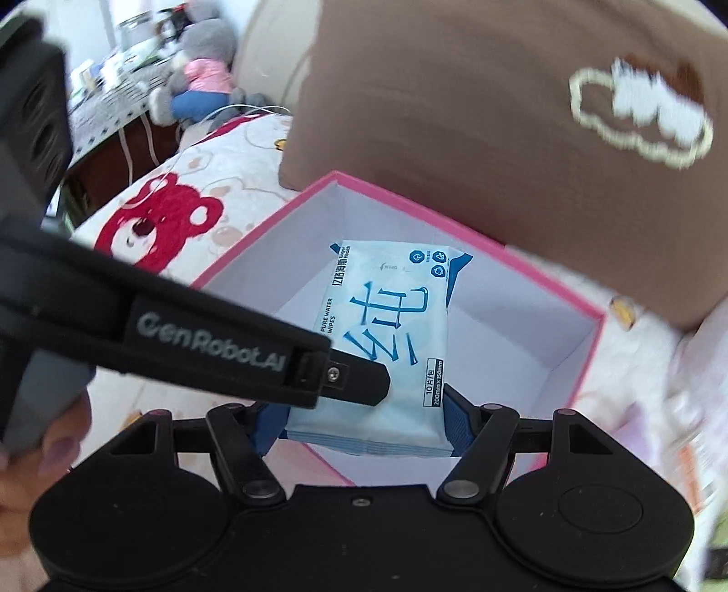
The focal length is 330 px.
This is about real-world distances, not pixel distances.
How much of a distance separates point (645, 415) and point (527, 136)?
26.6 centimetres

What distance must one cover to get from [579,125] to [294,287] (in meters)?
0.289

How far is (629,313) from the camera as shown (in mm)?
266

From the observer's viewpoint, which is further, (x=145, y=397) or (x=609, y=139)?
(x=145, y=397)

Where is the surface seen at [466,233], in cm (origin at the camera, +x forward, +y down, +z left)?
(22.4, -5.9, -7.4)

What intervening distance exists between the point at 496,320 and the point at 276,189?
0.306 m

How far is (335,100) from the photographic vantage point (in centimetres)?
31.3

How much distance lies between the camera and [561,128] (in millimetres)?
210

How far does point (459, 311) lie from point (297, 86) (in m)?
0.564

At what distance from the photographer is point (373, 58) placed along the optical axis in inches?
10.84

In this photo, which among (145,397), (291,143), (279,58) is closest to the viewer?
(145,397)

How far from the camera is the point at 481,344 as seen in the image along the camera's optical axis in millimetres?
275

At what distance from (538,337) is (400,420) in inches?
6.91

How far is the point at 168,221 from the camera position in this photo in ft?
1.299

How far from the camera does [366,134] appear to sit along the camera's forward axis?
0.310 meters

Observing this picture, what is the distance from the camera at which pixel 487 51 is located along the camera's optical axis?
21.6cm

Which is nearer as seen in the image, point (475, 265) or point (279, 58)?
point (475, 265)

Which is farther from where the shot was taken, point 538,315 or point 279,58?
point 279,58

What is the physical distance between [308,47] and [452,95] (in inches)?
15.63

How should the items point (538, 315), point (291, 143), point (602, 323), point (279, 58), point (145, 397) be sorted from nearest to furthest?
point (602, 323) → point (538, 315) → point (145, 397) → point (291, 143) → point (279, 58)

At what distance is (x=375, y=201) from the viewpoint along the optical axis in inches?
10.40

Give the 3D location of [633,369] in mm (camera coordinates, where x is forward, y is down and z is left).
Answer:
(241, 46, -255)

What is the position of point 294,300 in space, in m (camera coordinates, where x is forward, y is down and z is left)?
(0.313, -0.018, 0.059)
